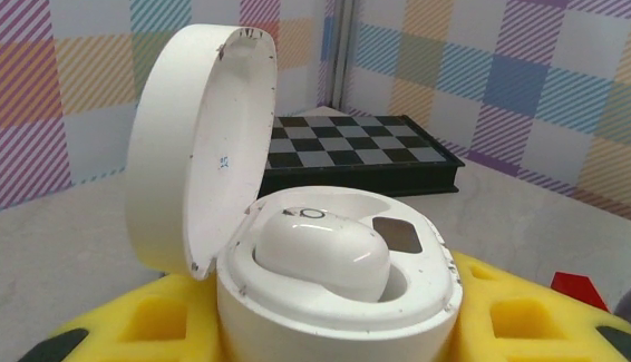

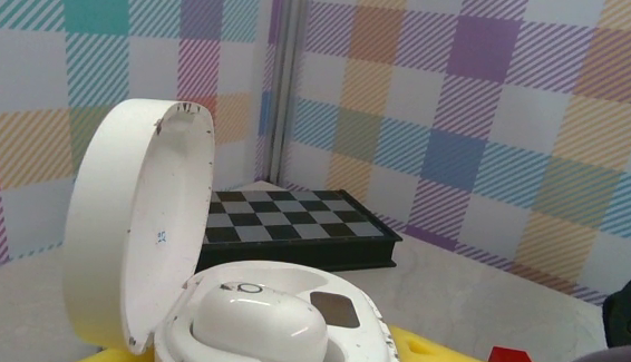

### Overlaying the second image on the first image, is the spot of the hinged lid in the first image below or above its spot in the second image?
Above.

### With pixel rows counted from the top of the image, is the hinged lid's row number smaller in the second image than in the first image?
No.

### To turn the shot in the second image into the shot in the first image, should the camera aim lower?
Yes.

